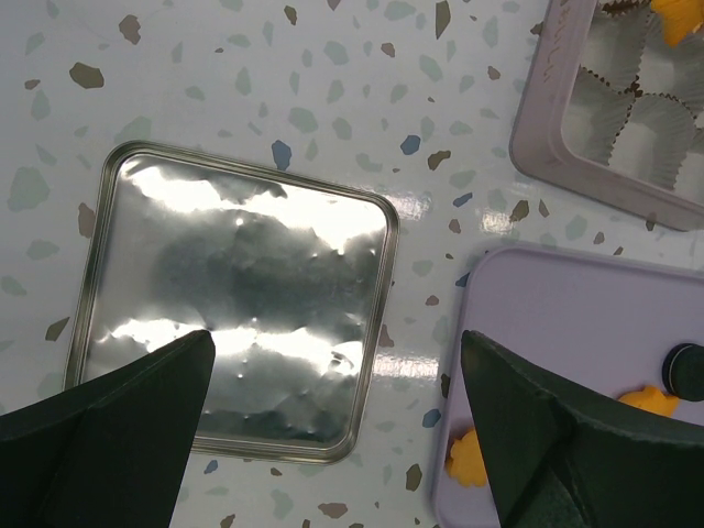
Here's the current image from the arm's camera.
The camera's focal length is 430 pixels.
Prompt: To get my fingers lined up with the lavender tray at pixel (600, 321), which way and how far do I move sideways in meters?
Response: Right 0.197 metres

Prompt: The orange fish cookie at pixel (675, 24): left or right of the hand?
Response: Right

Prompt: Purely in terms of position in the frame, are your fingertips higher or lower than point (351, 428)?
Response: Higher

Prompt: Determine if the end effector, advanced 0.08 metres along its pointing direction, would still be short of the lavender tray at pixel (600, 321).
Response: Yes

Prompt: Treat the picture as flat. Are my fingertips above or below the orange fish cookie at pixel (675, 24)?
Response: Below

